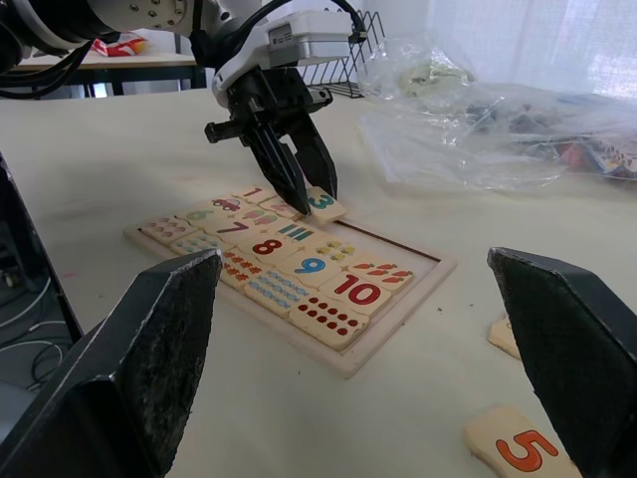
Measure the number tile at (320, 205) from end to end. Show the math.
Actual span ~ 3.2 cm
Endpoints: (307, 194), (337, 219)
Span in the image = sqrt((337 - 307)**2 + (219 - 194)**2) = 39 px
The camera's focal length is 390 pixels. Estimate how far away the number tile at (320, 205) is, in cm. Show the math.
Depth = focal length * actual span / span in the image = 390 * 3.2 / 39 = 32.0 cm
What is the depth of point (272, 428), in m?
0.149
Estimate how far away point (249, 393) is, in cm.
16.3
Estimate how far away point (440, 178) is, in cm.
38.6
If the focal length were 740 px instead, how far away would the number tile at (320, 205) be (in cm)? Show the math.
Depth = focal length * actual span / span in the image = 740 * 3.2 / 39 = 60.7 cm
